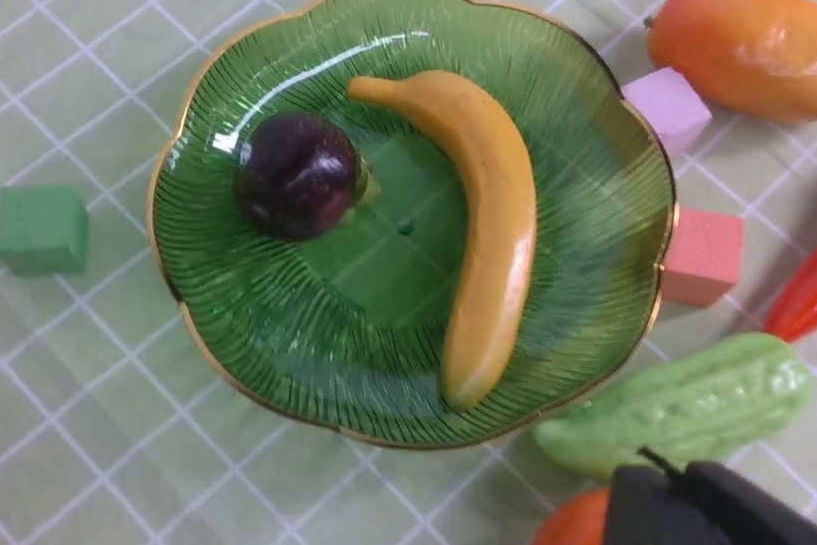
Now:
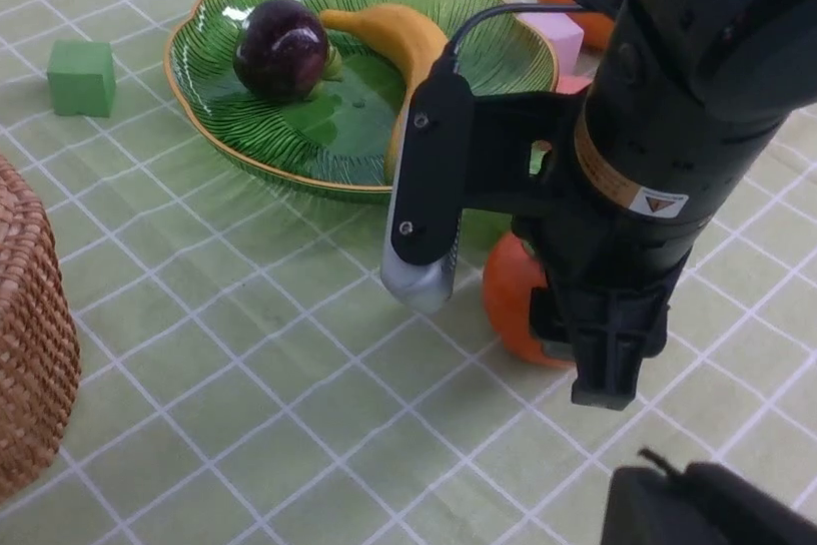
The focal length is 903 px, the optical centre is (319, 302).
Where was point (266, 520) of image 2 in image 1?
out of view
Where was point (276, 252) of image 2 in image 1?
[309, 494]
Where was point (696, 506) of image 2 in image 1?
on the gripper
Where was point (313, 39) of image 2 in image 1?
[337, 170]
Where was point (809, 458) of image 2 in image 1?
out of view
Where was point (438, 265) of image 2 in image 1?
moved
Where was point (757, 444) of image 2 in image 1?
out of view
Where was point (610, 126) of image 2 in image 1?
moved
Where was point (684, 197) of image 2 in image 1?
moved
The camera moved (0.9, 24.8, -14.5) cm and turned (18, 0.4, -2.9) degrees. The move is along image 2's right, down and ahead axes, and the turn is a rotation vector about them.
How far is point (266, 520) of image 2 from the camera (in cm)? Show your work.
Match in image 1: out of view, so can't triangulate
Depth by eye ≈ 41.0 cm
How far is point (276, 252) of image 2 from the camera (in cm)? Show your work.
Match in image 1: (309, 494)
Lens distortion: small
Without the rotation = (309, 494) rotated by (-18, -0.4, 2.9) degrees = (282, 822)
Parallax in y = 822 - 252 = 570 px
Pixels from centre = 822 - 302 = 520 px
Depth = (focal length * move down - pixels from centre * move ahead) / parallax = (903 * 24.8 - 520 * (-14.5)) / 570 = (22394.4 - (-7540)) / 570 = 29934.4 / 570 = 52.5 cm
